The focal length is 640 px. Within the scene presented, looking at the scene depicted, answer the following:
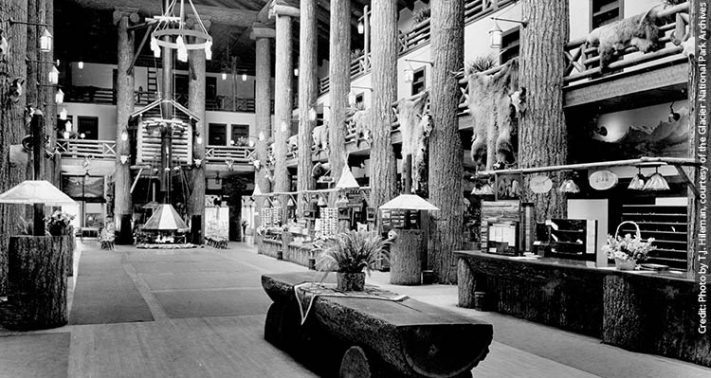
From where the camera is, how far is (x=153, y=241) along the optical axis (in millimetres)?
25516

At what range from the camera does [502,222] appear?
9.77 metres

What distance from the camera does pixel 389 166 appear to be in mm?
16344

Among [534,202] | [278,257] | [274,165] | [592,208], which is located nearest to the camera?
[534,202]

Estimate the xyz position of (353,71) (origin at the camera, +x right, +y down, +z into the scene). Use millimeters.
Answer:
(-94, -4678, 25344)

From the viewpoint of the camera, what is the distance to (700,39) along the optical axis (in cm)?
732

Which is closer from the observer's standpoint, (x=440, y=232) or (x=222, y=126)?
(x=440, y=232)

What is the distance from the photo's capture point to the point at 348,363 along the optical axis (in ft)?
18.0

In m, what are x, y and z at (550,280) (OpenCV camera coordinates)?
(2.58, 1.22, 8.45)

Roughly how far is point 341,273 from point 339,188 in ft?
32.1

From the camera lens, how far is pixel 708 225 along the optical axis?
683cm

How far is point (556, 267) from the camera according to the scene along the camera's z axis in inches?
326

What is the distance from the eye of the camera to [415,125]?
14914mm

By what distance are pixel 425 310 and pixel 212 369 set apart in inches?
89.3

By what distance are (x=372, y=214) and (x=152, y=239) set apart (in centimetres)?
1269

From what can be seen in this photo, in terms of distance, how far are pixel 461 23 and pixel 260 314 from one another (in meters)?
8.04

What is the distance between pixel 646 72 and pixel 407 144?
269 inches

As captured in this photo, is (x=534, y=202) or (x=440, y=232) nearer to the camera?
(x=534, y=202)

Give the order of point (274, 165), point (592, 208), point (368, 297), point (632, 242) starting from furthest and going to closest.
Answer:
1. point (274, 165)
2. point (592, 208)
3. point (632, 242)
4. point (368, 297)

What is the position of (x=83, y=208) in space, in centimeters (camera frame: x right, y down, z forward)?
(-1381, 101, 3238)

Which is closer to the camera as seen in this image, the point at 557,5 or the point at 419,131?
the point at 557,5

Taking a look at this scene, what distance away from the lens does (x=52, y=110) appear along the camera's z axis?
24344 mm

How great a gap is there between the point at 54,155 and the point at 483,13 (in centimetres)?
1719
